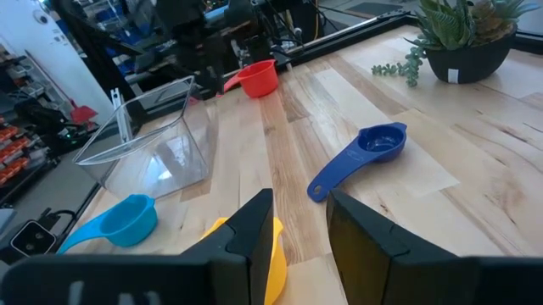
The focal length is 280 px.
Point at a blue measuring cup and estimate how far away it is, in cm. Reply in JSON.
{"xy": [377, 144], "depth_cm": 32.4}
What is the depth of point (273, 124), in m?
0.478
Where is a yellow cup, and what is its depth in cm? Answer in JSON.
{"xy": [277, 263], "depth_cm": 21.0}
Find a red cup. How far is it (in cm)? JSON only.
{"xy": [257, 79], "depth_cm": 57.6}
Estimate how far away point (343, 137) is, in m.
0.378
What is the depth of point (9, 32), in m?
2.994
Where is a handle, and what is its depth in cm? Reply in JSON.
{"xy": [353, 158], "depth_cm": 30.3}
